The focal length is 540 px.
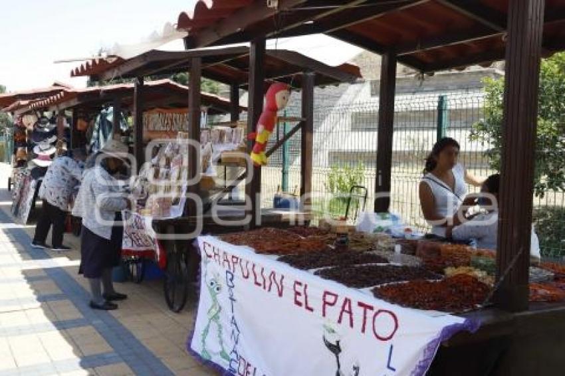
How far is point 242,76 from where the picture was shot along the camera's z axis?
27.0 feet

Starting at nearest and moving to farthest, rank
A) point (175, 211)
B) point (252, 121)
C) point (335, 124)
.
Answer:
point (252, 121)
point (175, 211)
point (335, 124)

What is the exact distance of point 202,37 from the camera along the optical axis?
4.91 meters

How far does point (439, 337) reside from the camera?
2.35m

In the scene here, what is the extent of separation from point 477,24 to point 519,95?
7.98 feet

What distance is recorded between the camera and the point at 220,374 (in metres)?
4.28

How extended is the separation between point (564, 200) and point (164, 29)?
18.6 feet

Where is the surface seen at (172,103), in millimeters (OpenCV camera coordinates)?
(-1949, -1501, 9555)

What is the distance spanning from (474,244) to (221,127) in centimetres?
359

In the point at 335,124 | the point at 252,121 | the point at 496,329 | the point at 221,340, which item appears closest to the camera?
the point at 496,329

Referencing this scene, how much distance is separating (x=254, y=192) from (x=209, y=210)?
54.6 inches

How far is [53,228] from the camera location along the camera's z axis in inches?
363

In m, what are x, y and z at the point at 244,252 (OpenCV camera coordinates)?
(-0.28, 0.47, 3.94)

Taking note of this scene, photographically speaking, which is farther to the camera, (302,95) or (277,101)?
(302,95)

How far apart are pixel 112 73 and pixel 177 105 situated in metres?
2.91

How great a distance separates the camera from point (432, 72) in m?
6.05

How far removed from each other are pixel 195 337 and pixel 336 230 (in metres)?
1.50

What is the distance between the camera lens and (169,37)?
4594 millimetres

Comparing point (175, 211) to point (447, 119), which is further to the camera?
point (447, 119)

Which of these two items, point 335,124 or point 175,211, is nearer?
point 175,211

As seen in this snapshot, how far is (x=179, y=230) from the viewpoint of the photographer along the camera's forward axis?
6.03 metres

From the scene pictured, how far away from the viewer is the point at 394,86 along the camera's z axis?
5.67 meters

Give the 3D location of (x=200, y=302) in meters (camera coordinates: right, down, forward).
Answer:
(-0.69, 0.96, 4.53)
